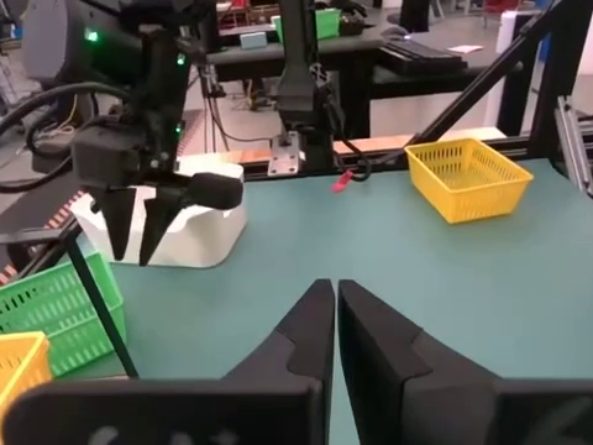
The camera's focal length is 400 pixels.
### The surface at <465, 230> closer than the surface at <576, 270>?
No

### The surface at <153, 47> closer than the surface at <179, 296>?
Yes

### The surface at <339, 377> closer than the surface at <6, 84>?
Yes

